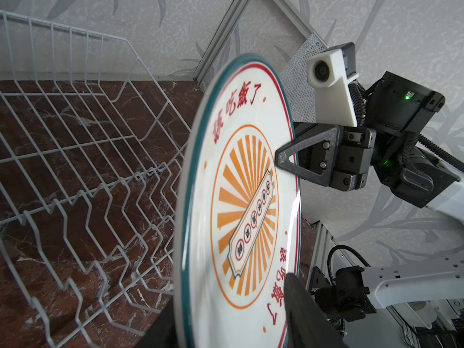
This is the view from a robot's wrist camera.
If the photo were rotated 360 degrees, which side would the dish rack seen at 75,130 end up on, left or right?
left

If air were blown at the dish rack seen at 75,130 from the photo's middle outward, which way would the dish rack seen at 75,130 be pushed, left or right?
left

